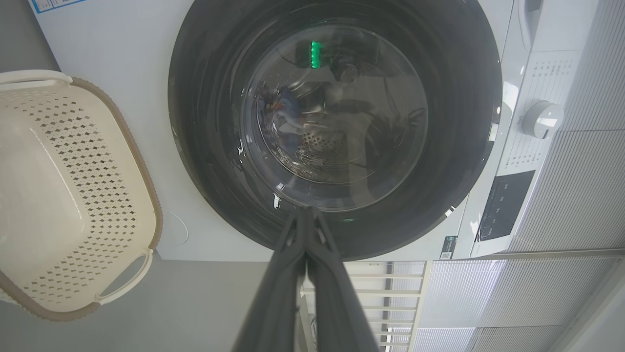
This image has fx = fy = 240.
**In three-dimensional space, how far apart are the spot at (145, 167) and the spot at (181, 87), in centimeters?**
17.5

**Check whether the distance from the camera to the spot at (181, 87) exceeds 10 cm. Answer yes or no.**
Yes

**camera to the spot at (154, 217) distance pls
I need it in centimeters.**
42.4

